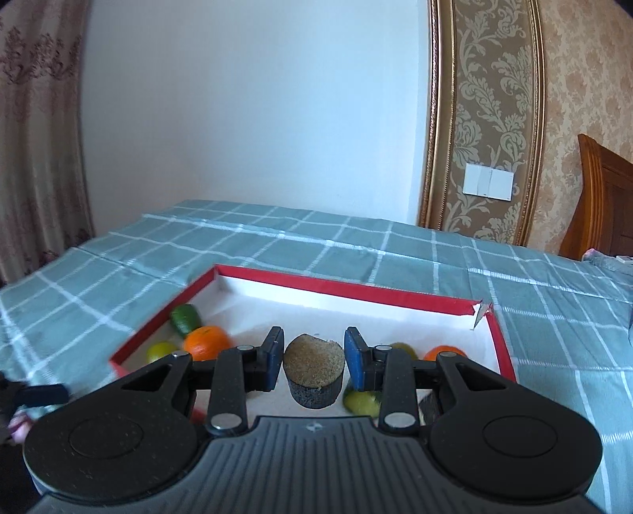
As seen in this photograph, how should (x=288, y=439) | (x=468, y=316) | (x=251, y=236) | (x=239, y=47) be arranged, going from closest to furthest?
(x=288, y=439), (x=468, y=316), (x=251, y=236), (x=239, y=47)

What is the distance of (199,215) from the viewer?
63.9cm

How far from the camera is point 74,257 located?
0.424 metres

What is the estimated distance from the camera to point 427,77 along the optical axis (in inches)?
25.76

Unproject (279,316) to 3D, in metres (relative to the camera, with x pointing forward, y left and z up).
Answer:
(0.313, 0.036, -0.057)

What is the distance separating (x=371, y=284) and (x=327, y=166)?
0.559 metres

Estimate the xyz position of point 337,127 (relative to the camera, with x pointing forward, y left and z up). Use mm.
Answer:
(799, -68, 396)

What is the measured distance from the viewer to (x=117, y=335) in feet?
0.869

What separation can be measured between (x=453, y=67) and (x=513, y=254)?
0.526m

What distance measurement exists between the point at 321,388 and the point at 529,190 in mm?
959

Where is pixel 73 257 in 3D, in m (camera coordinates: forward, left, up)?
(0.424, 0.456, 0.012)

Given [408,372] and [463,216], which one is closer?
[408,372]

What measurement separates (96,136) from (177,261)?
88.0cm

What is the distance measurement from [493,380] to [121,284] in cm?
43.6

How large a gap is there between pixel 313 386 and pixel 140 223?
2.051ft

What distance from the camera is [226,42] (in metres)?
0.698

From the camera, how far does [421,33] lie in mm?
626

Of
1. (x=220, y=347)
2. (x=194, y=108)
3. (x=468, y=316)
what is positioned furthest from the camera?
(x=194, y=108)

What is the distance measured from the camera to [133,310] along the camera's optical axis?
0.308 meters

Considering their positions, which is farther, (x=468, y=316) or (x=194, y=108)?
(x=194, y=108)

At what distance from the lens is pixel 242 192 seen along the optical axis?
2.972 ft

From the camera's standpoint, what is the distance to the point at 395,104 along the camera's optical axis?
2.473ft

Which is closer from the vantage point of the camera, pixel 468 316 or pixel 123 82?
pixel 468 316
